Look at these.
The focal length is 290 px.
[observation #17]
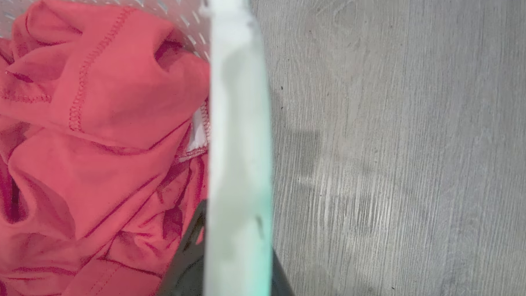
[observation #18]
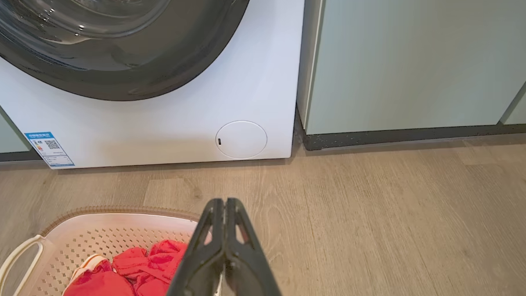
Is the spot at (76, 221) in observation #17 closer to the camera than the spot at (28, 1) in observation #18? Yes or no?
yes

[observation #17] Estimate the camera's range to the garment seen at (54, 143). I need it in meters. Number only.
0.126

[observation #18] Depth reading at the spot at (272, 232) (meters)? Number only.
0.574

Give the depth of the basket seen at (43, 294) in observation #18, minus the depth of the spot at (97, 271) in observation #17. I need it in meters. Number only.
0.231

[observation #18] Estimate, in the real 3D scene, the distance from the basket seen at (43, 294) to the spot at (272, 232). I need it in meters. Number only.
0.402

